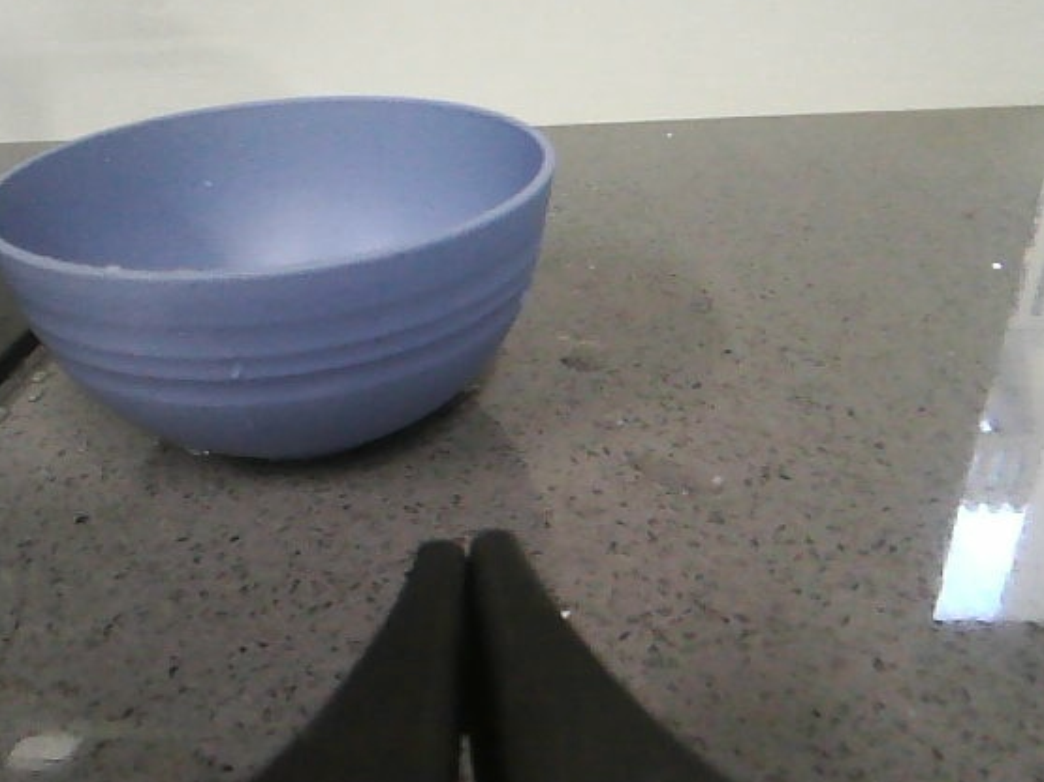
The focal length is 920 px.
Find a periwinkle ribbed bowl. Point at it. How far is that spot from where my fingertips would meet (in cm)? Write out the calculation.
Where the fingertips would meet: at (477, 604), depth: about 11.7 cm
Periwinkle ribbed bowl: at (273, 279), depth: about 18.3 cm
Forward = object depth - fingertip depth = 18.3 - 11.7 = 6.6 cm
Right of the fingertips: about -4.0 cm
Down from the fingertips: about -4.7 cm
Total distance = sqrt(forward^2 + right^2 + down^2) = sqrt(6.6^2 + (-4.0)^2 + (-4.7)^2) = 9.0 cm
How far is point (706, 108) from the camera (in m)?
0.552
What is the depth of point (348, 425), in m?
0.220
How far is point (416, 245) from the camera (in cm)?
19.1
